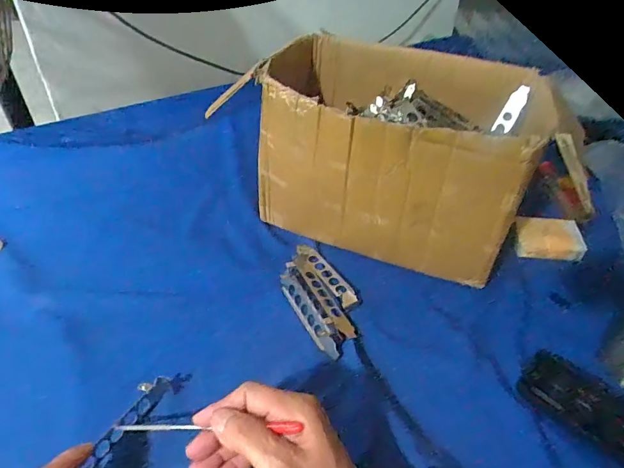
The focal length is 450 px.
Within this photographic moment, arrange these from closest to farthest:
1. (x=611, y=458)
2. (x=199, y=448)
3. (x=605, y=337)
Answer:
(x=199, y=448), (x=611, y=458), (x=605, y=337)

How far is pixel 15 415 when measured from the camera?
39.9 centimetres

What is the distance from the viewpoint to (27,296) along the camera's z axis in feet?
1.639

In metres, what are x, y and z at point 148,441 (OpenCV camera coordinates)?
(-0.137, 0.174, 0.375)

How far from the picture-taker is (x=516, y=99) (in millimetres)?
529

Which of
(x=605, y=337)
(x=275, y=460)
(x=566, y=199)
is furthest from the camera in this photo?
(x=566, y=199)

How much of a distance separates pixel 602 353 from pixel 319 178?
359 mm

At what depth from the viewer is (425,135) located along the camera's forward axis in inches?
16.27

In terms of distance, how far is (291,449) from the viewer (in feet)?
0.940

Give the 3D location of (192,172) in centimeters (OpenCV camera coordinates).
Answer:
(-17.8, -9.1, 66.3)

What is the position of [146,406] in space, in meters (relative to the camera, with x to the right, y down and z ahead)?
(-0.144, 0.150, 0.389)

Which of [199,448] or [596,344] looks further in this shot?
[596,344]

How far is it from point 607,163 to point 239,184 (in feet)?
1.831

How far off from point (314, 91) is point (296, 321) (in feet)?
1.084

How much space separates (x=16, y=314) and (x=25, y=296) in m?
0.024

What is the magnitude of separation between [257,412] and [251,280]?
0.732ft

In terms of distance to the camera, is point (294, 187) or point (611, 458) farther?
point (294, 187)

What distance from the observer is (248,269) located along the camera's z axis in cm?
53.1

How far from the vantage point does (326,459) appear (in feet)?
0.943

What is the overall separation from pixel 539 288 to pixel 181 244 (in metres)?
0.439

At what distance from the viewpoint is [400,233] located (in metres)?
0.516

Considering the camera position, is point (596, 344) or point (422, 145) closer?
point (422, 145)

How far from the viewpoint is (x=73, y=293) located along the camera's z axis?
1.657 ft
